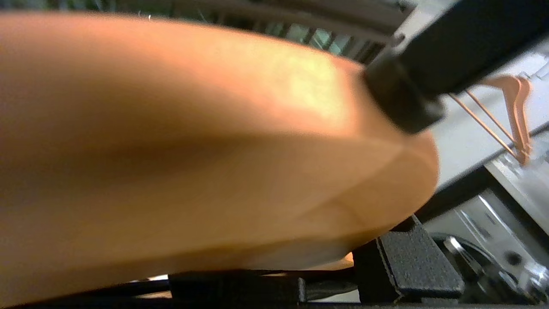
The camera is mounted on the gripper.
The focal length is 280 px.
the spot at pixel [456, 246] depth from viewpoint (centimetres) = 53
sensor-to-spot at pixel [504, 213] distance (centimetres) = 113
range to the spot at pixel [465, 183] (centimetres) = 125
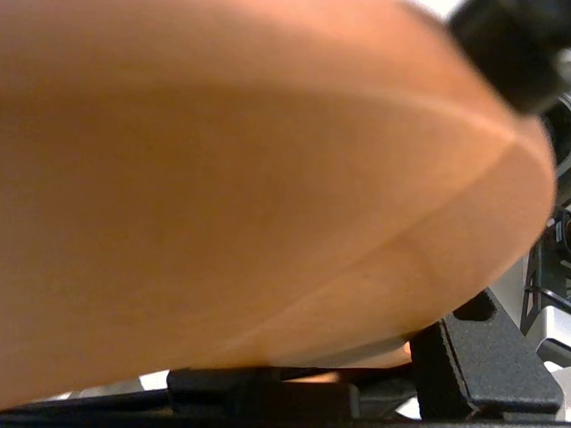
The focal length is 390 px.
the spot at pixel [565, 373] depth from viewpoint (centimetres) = 43
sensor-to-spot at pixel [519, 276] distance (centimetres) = 57
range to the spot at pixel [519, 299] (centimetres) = 55
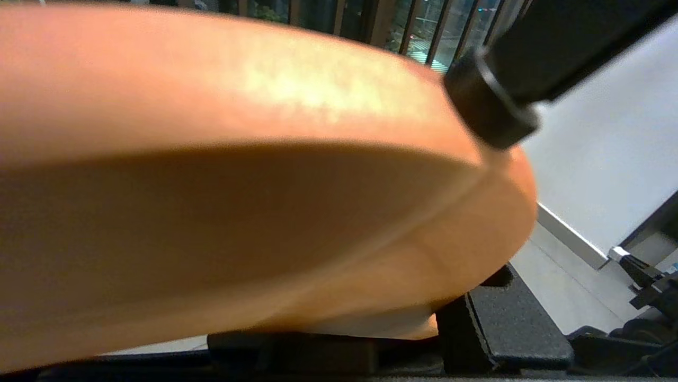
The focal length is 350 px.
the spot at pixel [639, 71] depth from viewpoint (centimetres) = 120
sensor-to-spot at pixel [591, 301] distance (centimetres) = 138
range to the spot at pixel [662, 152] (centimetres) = 120
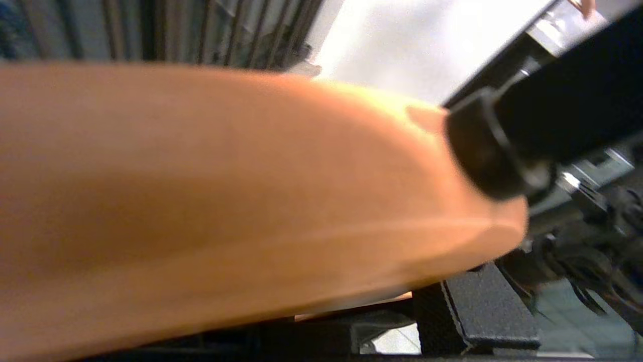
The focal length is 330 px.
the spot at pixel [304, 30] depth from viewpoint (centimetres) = 142
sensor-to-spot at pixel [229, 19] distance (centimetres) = 92
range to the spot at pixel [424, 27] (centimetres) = 127
